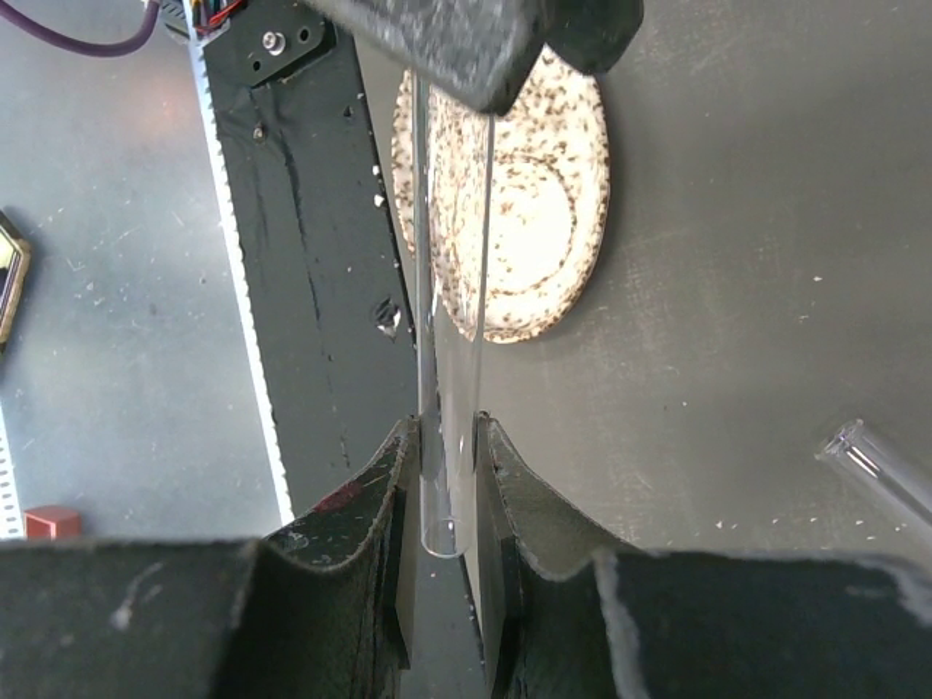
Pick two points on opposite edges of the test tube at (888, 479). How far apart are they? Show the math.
True size ≈ 1.9 cm
Endpoints: (874, 498), (905, 460)
Size in pixels = √((905 − 874)² + (498 − 460)²) = 49 px
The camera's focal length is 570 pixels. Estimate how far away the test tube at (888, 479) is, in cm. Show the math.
Depth = focal length × true size ÷ size in pixels = 570 × 1.9 ÷ 49 = 22.1 cm
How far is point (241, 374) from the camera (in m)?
0.379
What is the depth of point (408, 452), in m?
0.117
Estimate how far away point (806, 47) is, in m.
0.223
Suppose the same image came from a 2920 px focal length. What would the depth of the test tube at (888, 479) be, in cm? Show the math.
Depth = focal length × true size ÷ size in pixels = 2920 × 1.9 ÷ 49 = 113.2 cm
